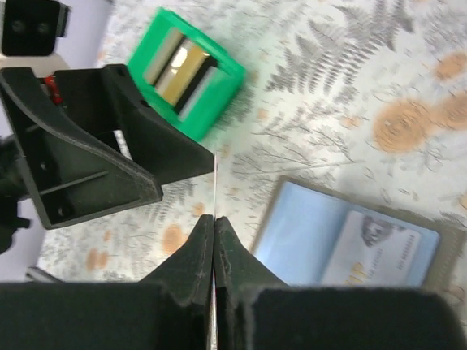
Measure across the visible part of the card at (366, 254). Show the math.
Actual size ≈ 5.4 cm
Opposite edges: (335, 245), (410, 268)
Size in the image = √((410 − 335)² + (268 − 245)²) = 78 px
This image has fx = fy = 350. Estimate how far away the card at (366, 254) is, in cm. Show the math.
Distance = focal length × actual size ÷ size in the image = 350 × 5.4 ÷ 78 = 24.2 cm
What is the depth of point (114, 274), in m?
0.526
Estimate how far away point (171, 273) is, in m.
0.084
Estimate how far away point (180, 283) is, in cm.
7.7
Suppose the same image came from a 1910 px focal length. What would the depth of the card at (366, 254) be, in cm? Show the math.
Distance = focal length × actual size ÷ size in the image = 1910 × 5.4 ÷ 78 = 132.2 cm
